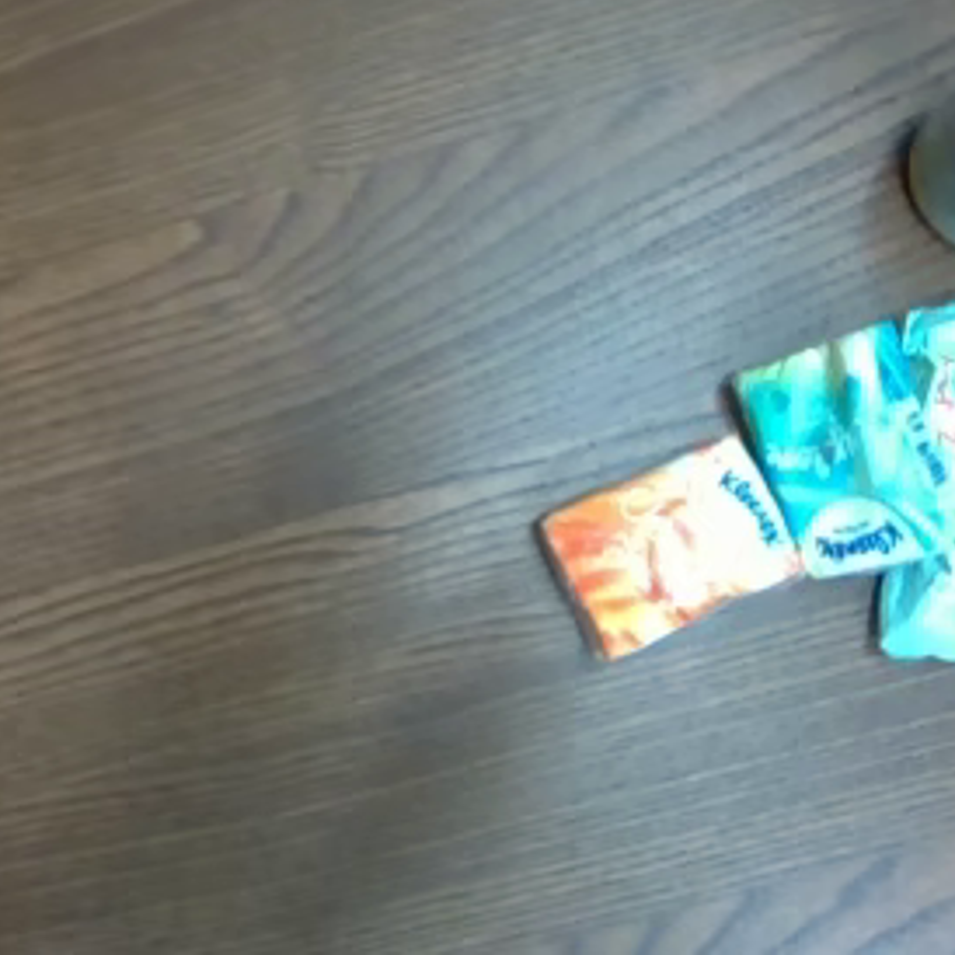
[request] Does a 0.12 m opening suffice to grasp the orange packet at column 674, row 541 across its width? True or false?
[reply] True.
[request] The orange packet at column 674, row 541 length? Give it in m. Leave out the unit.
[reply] 0.074
